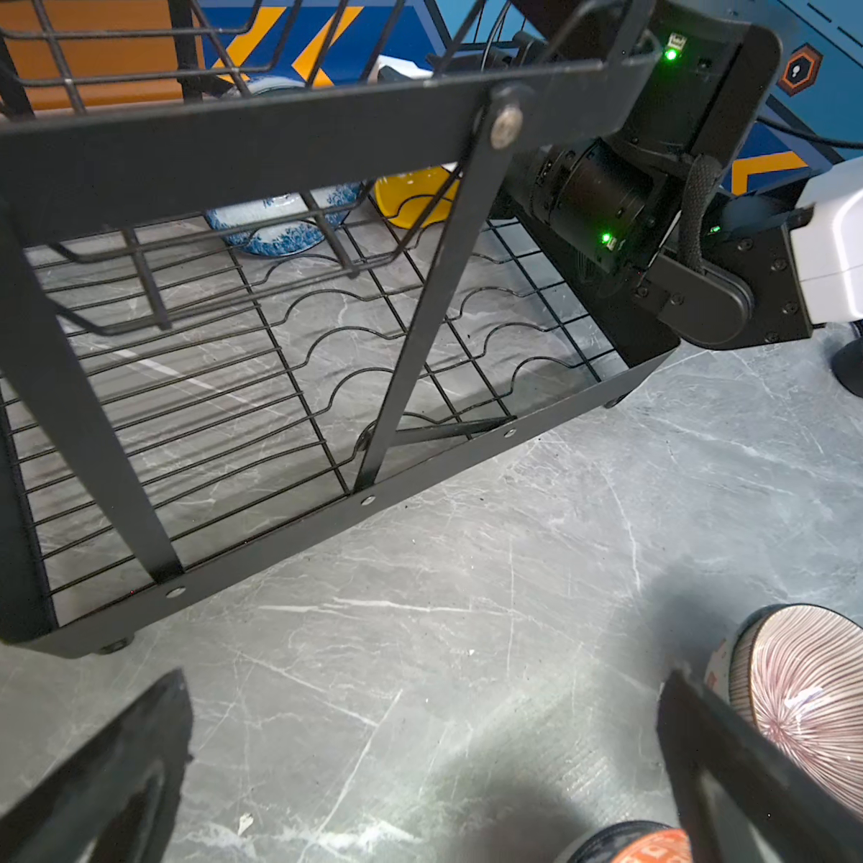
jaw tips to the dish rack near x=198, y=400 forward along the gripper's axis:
0.229 m
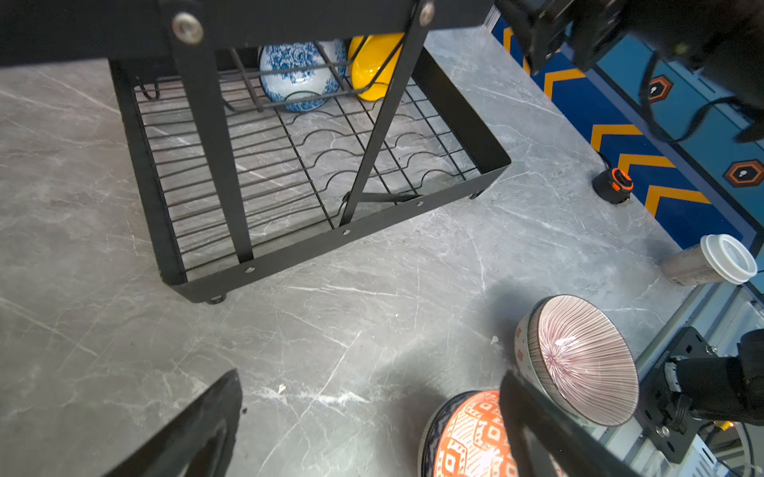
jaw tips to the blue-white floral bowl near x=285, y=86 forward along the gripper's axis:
0.367 m
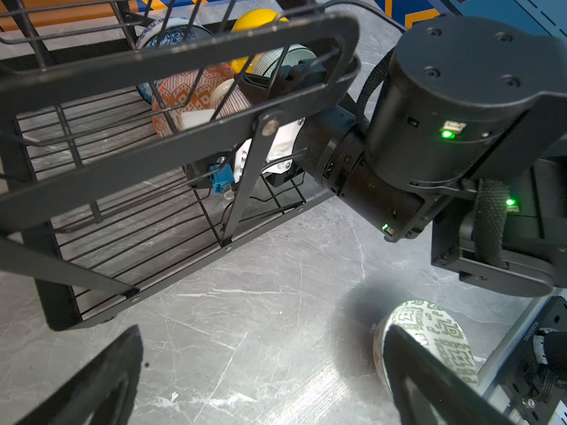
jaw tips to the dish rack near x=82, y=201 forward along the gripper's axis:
0.012 m
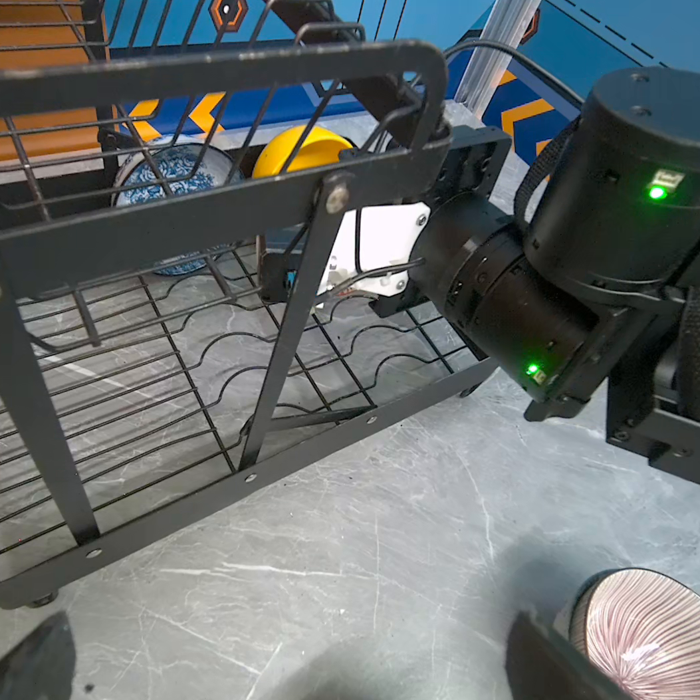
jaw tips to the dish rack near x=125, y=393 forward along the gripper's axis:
0.256 m
